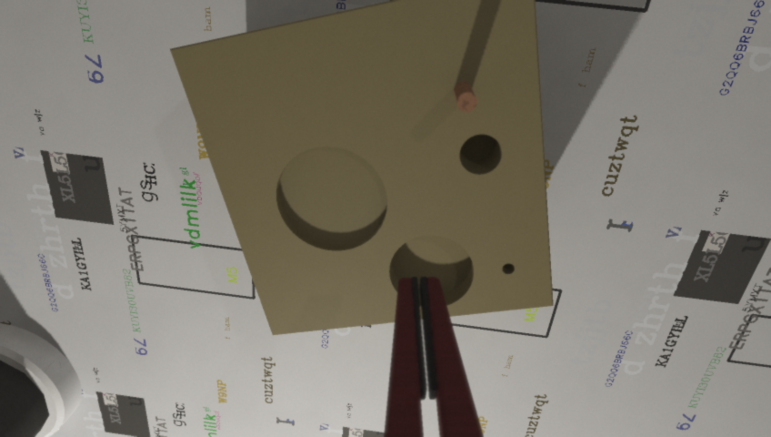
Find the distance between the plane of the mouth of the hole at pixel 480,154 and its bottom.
1.5 cm.

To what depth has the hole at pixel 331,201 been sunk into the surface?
0.4 cm.

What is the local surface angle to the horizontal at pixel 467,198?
0°.

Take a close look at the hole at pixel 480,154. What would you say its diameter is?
1.4 cm.

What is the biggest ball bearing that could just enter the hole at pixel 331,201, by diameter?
4.2 cm.

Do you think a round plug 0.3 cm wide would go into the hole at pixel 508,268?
Yes.

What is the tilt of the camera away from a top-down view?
25°.

